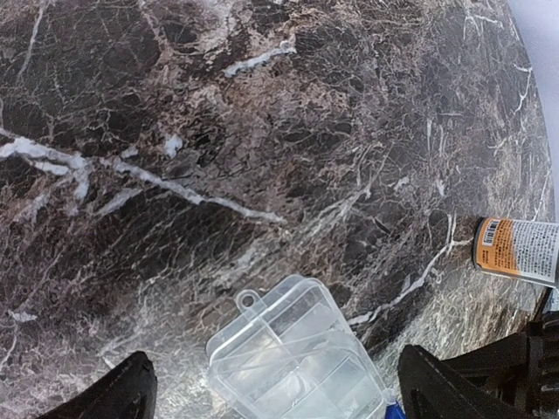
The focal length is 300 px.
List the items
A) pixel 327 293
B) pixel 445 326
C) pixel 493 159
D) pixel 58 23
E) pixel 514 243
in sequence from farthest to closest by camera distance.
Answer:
pixel 493 159 > pixel 445 326 > pixel 514 243 > pixel 327 293 > pixel 58 23

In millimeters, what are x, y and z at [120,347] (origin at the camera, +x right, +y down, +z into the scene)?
(-67, 61, 113)

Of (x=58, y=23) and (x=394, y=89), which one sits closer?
(x=58, y=23)

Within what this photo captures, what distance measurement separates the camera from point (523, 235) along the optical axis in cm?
18.3

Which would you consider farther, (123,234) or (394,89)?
(394,89)

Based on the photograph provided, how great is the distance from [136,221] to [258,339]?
0.269ft

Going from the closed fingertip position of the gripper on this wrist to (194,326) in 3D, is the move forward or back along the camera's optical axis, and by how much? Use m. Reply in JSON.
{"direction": "forward", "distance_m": 0.035}

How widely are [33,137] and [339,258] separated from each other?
15.9 cm

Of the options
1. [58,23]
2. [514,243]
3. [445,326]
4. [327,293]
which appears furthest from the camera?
[445,326]

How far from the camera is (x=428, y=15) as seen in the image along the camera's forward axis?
0.618ft

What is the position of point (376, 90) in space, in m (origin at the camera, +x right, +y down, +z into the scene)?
(0.063, -0.073, 0.164)

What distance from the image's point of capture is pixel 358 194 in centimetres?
16.1

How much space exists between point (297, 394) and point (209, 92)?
0.169 m

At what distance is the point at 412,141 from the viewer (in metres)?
0.180

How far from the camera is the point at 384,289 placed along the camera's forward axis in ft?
0.580

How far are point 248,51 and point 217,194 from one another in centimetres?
6.9

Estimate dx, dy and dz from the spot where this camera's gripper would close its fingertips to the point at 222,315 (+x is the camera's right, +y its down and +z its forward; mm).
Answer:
(-26, -5, 40)

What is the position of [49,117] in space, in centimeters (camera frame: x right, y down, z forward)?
(-9.0, -3.8, 9.4)

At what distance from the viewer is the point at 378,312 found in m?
0.176

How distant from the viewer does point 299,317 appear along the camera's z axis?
150mm

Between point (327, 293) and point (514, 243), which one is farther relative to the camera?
point (514, 243)

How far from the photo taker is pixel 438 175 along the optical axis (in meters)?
0.194

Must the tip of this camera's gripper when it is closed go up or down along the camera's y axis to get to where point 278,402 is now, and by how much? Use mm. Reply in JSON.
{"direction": "down", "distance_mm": 57}

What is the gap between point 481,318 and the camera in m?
0.253

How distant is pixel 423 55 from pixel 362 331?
0.656 ft

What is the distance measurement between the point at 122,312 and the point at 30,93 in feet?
0.333

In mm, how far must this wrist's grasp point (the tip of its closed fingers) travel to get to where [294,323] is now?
58
